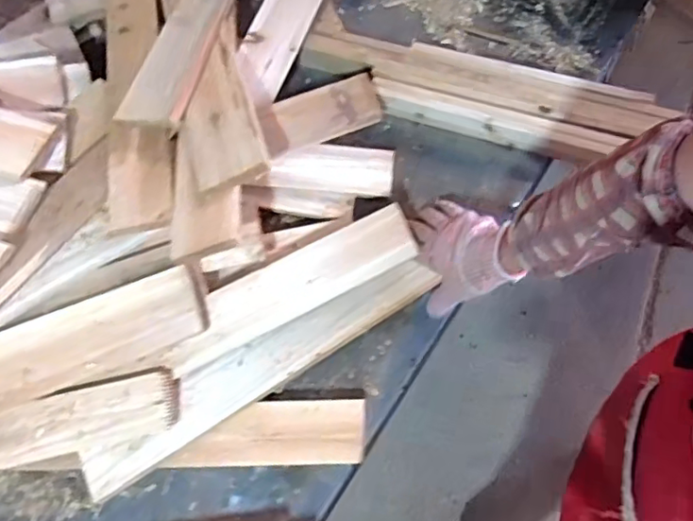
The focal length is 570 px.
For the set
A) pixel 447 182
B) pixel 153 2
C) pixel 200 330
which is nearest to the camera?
pixel 200 330

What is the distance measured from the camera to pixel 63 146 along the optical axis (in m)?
0.733

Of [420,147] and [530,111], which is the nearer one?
[530,111]

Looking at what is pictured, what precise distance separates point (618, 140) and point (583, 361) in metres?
0.748

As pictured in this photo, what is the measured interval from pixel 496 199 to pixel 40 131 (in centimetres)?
54.6

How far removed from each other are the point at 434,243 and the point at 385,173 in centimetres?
15.8

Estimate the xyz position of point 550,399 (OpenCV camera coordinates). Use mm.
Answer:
(470, 310, 1271)

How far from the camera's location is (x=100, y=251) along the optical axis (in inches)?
27.59

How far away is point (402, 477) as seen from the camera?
128.0 centimetres

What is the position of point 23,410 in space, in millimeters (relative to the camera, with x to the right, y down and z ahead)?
(-325, 148, 698)

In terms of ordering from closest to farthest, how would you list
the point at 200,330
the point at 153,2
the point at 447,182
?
the point at 200,330
the point at 447,182
the point at 153,2

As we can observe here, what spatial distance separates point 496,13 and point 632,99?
28.3 centimetres

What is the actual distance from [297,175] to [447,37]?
0.335 meters

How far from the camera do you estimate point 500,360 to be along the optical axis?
4.301 feet

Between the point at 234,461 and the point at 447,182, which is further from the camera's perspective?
the point at 447,182

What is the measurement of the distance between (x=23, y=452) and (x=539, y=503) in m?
0.949

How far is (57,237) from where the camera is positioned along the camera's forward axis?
26.89 inches

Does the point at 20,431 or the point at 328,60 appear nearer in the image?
the point at 20,431

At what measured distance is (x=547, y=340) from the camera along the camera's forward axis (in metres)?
1.304

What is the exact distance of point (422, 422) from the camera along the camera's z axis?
130.7 centimetres

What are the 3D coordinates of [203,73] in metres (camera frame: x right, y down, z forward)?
(-0.169, -0.233, 0.715)

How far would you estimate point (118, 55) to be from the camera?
2.616 ft

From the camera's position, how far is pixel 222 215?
25.19 inches
